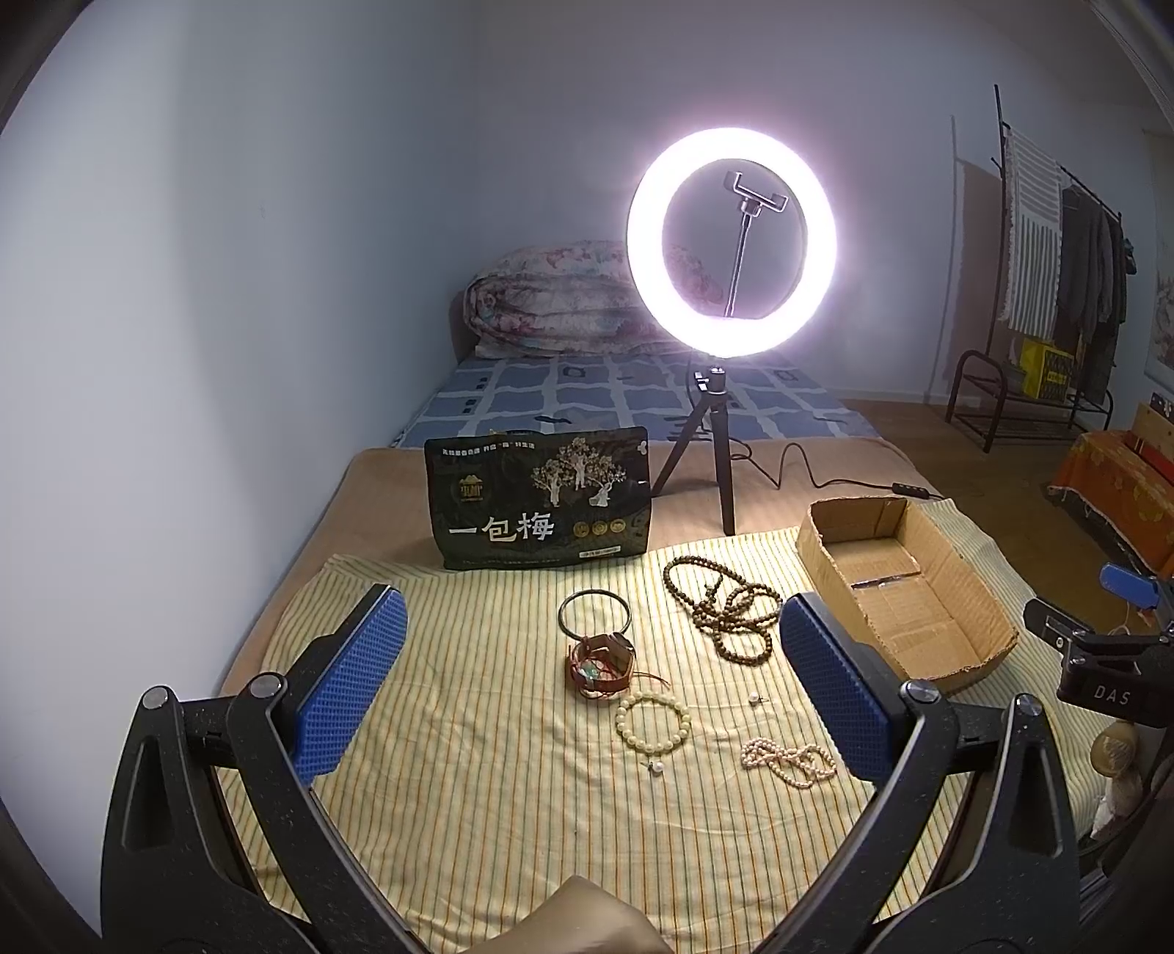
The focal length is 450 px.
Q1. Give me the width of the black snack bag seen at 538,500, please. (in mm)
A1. 151 millimetres

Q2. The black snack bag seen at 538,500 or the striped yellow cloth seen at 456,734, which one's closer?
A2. the striped yellow cloth

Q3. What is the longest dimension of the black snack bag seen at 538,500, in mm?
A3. 239 millimetres

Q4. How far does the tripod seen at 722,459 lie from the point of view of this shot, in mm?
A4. 541 millimetres

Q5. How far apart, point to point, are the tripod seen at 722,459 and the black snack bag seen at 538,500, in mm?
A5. 232 millimetres

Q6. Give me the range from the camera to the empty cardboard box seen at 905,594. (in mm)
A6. 410 millimetres

